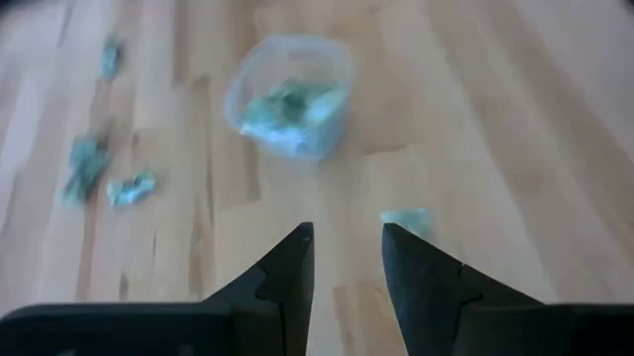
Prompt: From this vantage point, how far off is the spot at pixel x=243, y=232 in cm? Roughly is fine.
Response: 26

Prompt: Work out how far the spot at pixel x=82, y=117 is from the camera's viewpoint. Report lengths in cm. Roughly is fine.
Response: 36

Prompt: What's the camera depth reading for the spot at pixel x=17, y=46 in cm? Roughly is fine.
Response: 45

